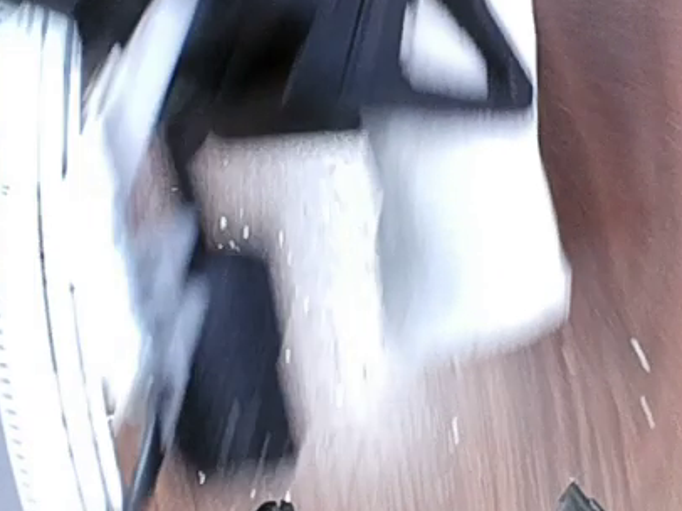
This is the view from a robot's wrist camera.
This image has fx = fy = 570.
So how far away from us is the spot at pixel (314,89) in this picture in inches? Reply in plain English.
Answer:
Depth: 3.8in.
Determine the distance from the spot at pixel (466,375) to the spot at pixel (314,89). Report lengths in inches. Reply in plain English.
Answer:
approx 5.7in
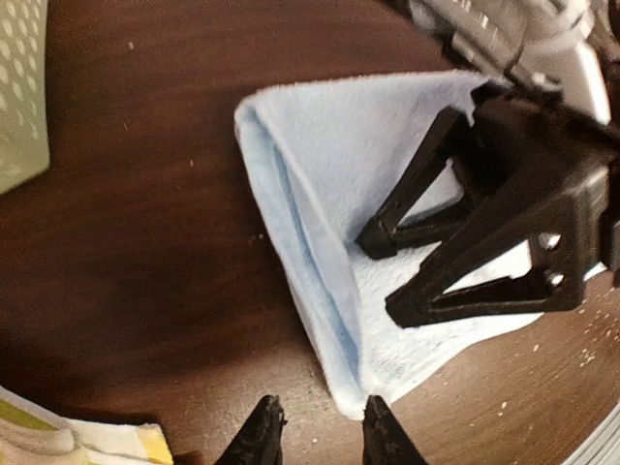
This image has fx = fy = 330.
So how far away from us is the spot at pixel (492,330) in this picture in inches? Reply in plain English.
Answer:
Depth: 7.2in.
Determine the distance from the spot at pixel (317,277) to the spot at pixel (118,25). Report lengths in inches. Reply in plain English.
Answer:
approx 7.6in
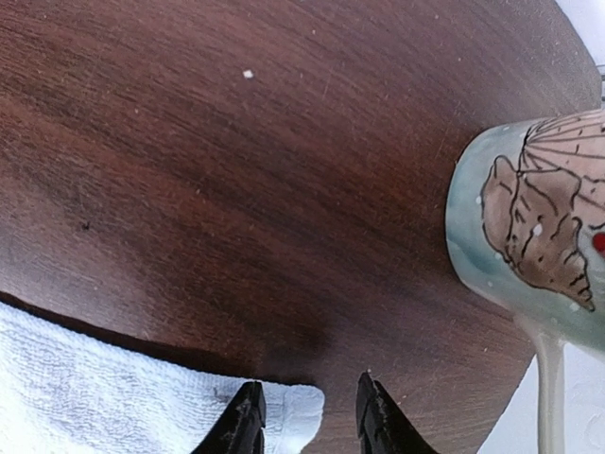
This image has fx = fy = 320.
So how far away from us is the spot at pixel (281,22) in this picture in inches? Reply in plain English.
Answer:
Depth: 3.2in.
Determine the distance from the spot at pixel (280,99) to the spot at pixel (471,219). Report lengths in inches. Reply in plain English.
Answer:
approx 2.9in
